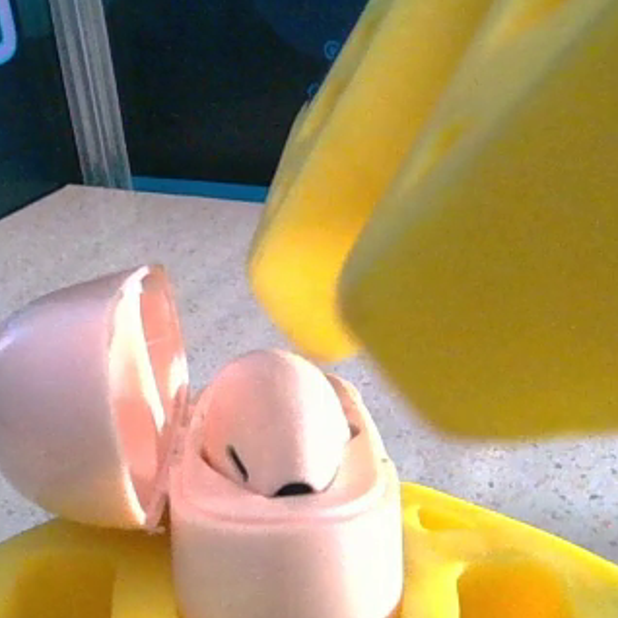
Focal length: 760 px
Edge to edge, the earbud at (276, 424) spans 1.3 centimeters.
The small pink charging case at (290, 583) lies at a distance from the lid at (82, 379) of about 2.2 centimeters.
